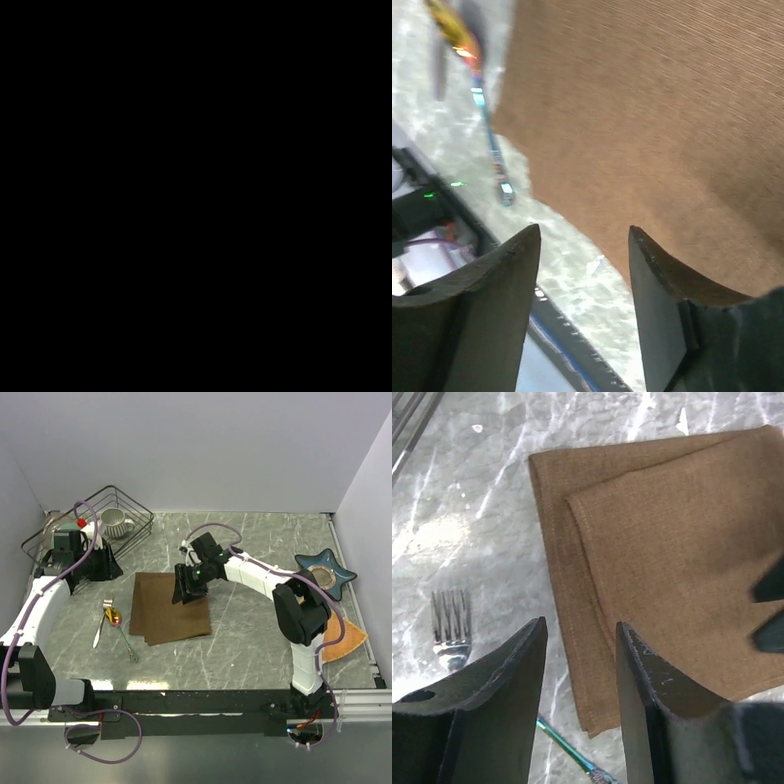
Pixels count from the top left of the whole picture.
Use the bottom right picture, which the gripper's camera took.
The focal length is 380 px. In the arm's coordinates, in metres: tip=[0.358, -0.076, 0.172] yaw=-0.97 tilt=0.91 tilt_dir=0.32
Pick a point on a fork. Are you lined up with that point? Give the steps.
Fork: pixel (452, 624)
Going straight down, the gripper lands at: (521, 601)
Offset right in the picture ≈ -0.053 m
Offset up in the picture ≈ -0.017 m
Picture right, in the arm's axes = (cos(yaw), sin(yaw)) = (cos(-0.97), sin(-0.97)) = (0.565, -0.825)
Picture up, in the arm's axes = (-sin(yaw), cos(yaw)) = (0.825, 0.565)
Move = offset right × picture right + offset up × picture up = -0.053 × (0.565, -0.825) + (-0.017) × (0.825, 0.565) = (-0.044, 0.034) m
Goal = tip + move = (0.358, -0.076) + (-0.044, 0.034) = (0.314, -0.042) m
Distance to move = √((-0.044)² + 0.034²) = 0.056 m
Lined up (within 0.02 m)? 0.056 ≥ 0.02, so no
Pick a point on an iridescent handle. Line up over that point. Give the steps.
Iridescent handle: pixel (567, 746)
Going straight down, the gripper lands at: (521, 601)
Offset right in the picture ≈ 0.039 m
Offset up in the picture ≈ -0.125 m
Picture right, in the arm's axes = (cos(yaw), sin(yaw)) = (cos(-0.97), sin(-0.97)) = (0.565, -0.825)
Picture up, in the arm's axes = (-sin(yaw), cos(yaw)) = (0.825, 0.565)
Move = offset right × picture right + offset up × picture up = 0.039 × (0.565, -0.825) + (-0.125) × (0.825, 0.565) = (-0.081, -0.103) m
Goal = tip + move = (0.358, -0.076) + (-0.081, -0.103) = (0.277, -0.179) m
Distance to move = √((-0.081)² + (-0.103)²) = 0.131 m
Lined up before moving (within 0.02 m)? 0.131 ≥ 0.02, so no
